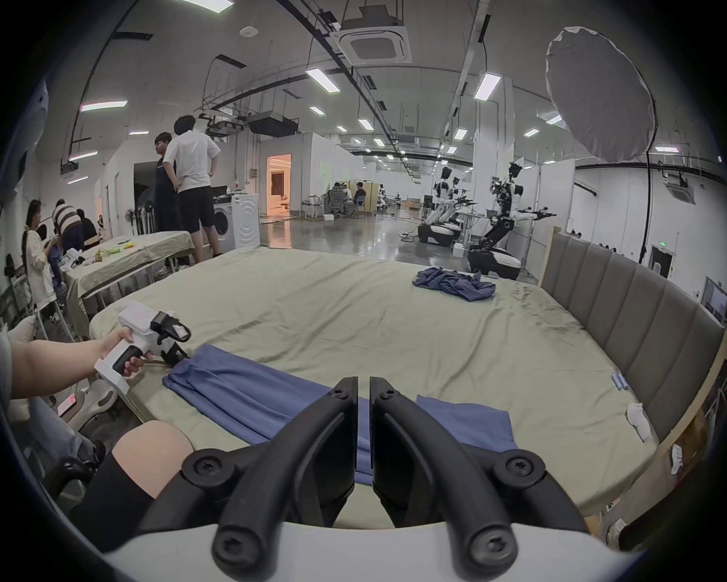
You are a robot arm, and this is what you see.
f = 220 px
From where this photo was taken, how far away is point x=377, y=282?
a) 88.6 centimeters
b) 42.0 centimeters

a)

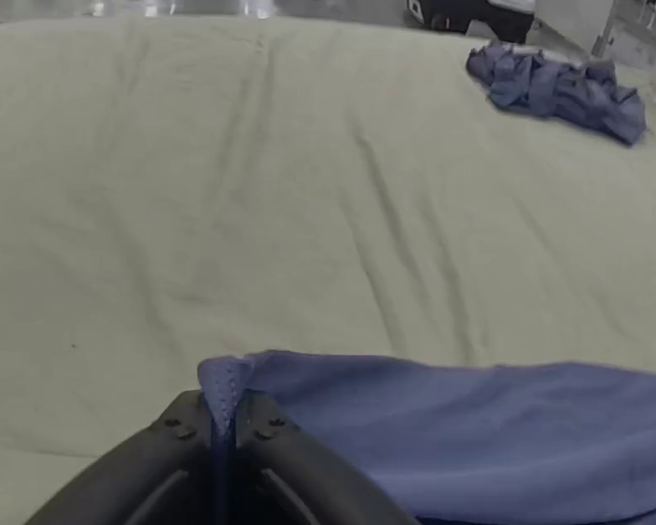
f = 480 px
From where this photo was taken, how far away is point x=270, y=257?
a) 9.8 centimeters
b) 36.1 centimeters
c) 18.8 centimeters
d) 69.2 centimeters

b)

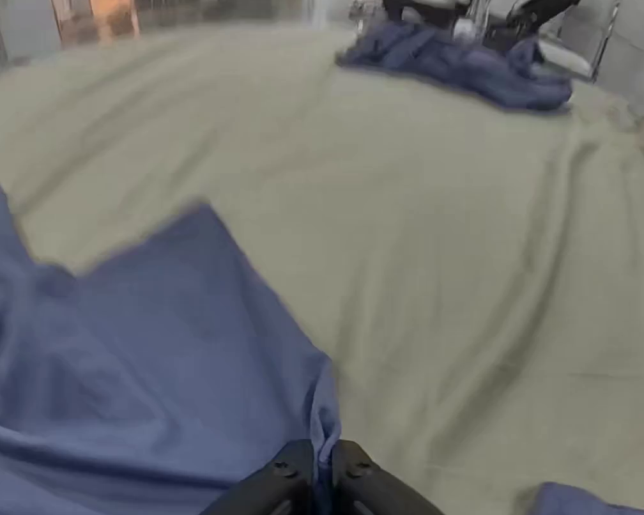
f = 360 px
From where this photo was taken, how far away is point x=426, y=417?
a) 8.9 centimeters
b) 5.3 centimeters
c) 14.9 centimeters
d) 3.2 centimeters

c)

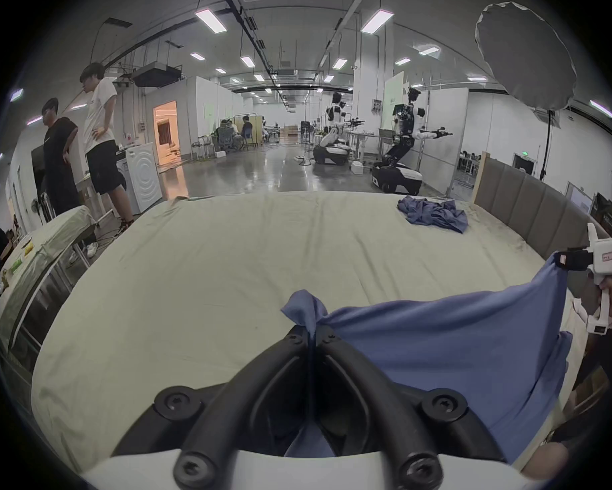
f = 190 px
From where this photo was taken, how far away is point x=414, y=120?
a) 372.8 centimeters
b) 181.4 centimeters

b)

